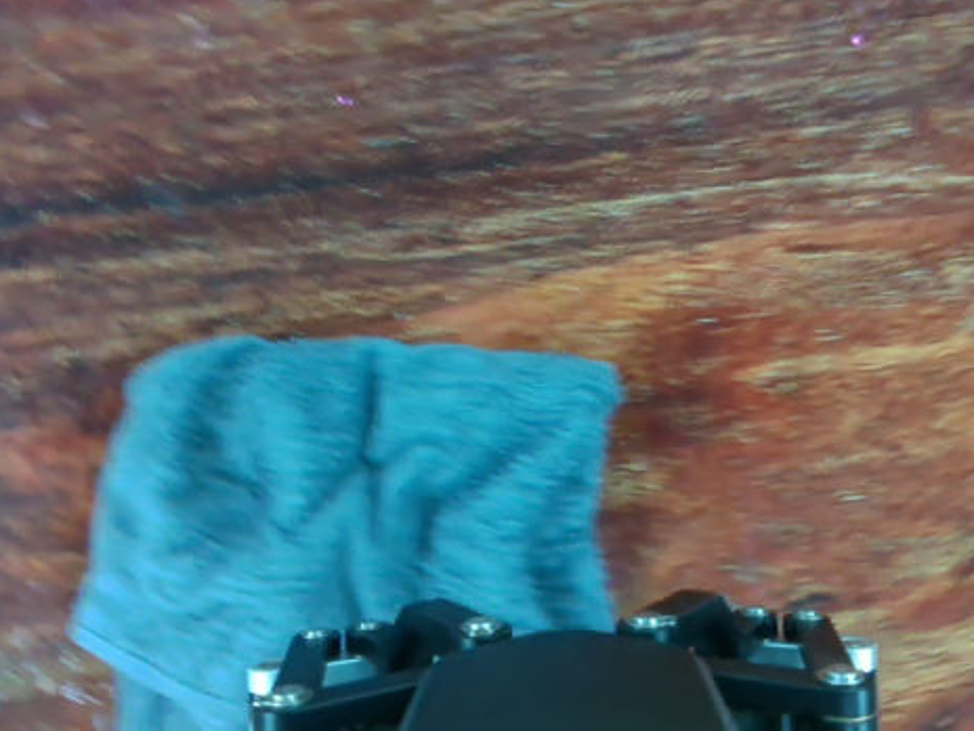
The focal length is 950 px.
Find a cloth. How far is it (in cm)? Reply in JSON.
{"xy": [349, 477], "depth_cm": 31.8}
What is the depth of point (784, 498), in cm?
35.5
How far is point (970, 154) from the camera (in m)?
0.348
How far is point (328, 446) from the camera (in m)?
0.315
